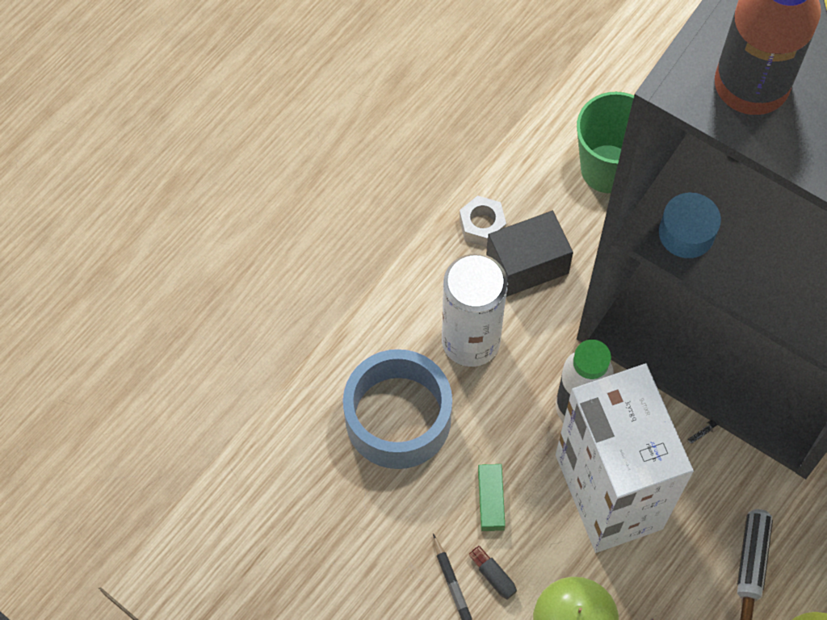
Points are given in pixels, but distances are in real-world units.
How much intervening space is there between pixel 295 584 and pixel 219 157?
3.931 ft

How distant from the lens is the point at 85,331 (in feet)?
7.61

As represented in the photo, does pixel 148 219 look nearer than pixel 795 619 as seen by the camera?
No

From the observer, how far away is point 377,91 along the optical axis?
2474mm

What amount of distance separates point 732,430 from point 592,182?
10.50 inches

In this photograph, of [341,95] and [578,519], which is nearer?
[578,519]

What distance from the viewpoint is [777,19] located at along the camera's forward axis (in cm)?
94.0

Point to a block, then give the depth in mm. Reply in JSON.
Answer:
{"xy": [531, 252], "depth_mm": 1412}

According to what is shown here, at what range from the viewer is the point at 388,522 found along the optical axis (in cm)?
136.5

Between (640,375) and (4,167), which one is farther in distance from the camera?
(4,167)

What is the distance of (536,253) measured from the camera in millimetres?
1412

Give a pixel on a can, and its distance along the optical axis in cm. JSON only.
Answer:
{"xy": [473, 309], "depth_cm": 130.0}

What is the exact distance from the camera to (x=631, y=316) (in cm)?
142.8

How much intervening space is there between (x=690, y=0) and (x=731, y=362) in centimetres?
38.9

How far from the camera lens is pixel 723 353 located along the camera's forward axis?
1413 millimetres

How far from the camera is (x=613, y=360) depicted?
4.660 ft

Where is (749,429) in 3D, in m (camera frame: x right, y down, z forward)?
(0.293, 0.104, 1.386)

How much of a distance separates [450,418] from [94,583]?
0.97 metres

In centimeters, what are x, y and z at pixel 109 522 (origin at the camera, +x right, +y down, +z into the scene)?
(-42.3, 29.6, 220.6)
